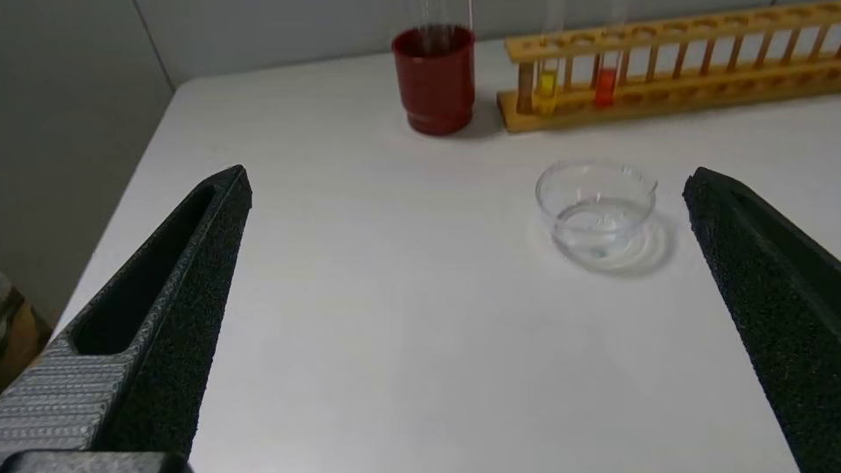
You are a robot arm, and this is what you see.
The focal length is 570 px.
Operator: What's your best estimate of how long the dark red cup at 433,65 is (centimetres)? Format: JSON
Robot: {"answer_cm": 10.9}
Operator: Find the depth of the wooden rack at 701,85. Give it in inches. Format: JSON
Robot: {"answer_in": 22.2}
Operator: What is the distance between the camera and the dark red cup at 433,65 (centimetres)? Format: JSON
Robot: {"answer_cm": 52.3}
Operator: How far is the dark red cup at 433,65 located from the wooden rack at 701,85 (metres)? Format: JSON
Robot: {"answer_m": 0.274}
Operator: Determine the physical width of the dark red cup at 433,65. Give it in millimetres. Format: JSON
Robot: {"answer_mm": 72}
